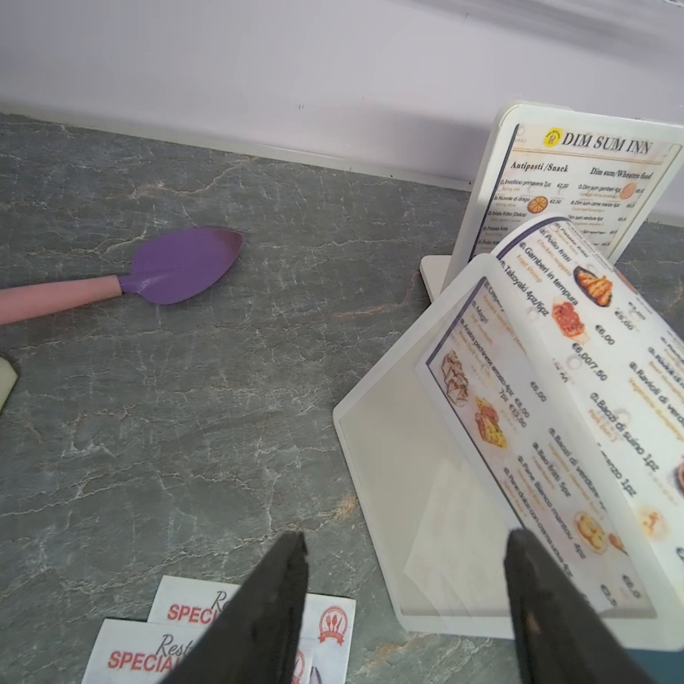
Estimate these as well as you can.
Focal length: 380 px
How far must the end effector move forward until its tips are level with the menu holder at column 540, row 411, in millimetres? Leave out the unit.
79

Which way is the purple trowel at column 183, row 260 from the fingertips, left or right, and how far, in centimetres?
20.8 left

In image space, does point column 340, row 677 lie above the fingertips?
no

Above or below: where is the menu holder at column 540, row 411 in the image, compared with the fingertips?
above

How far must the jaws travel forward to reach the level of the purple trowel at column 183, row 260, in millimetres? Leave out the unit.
300

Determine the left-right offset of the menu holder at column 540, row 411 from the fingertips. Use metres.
0.064 right

